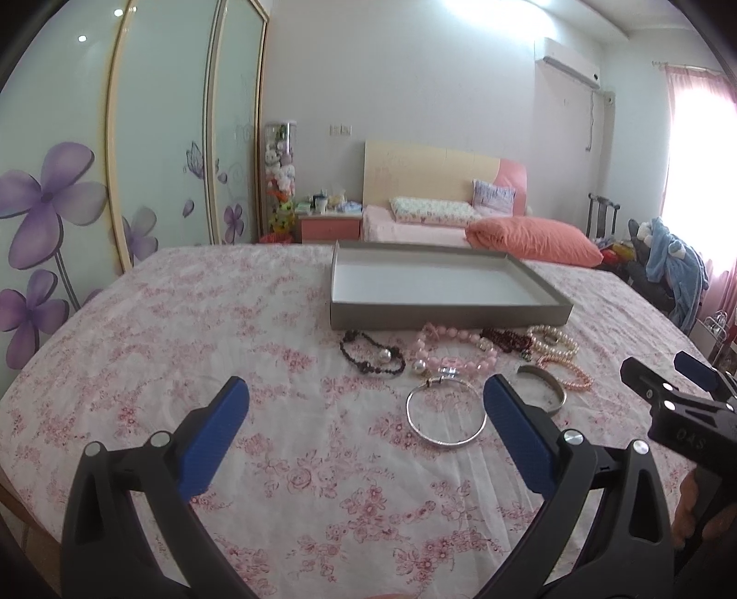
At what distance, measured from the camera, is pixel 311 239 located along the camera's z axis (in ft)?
6.790

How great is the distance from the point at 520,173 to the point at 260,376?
2.706 metres

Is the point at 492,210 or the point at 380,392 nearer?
the point at 380,392

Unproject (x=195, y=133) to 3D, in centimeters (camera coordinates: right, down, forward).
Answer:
(-89.3, -86.9, 107.8)

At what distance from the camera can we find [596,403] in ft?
0.679

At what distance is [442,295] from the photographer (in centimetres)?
38.8

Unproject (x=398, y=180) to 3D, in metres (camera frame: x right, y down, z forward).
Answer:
(0.254, -0.976, 2.146)

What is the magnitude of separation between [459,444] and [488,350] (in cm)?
12.3

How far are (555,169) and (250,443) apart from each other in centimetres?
313.9

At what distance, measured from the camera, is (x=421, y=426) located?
201mm

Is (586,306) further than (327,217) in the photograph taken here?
No

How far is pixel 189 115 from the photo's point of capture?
977mm

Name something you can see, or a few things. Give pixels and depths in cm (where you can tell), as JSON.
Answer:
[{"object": "orange pillow", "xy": [530, 240], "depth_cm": 118.9}, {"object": "nightstand", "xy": [330, 226], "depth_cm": 202.5}, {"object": "grey cuff", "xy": [546, 390], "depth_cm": 23.1}, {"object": "empty grey tray", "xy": [449, 316], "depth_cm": 30.5}, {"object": "white pearl bracelet", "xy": [555, 341]}, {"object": "pink bead bracelet", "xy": [454, 364]}]

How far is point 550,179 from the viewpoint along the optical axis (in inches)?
86.90

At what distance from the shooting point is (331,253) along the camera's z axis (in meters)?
0.510

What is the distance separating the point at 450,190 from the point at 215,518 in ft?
8.068

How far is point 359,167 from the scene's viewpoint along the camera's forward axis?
2152mm

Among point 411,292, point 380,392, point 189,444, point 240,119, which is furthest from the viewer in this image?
point 240,119
